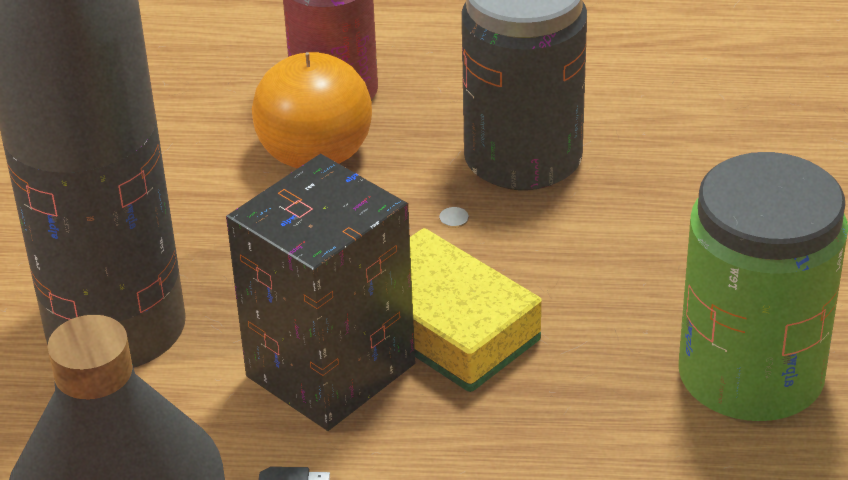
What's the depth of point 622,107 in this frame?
Roughly 134.1 cm.
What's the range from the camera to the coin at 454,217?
About 125.0 cm from the camera.
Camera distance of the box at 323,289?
The depth is 104.0 cm.
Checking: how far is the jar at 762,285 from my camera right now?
Looks like 102.9 cm.
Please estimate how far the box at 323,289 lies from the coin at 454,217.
It comes to 22.7 cm.
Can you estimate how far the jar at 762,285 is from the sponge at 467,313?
About 18.9 cm.
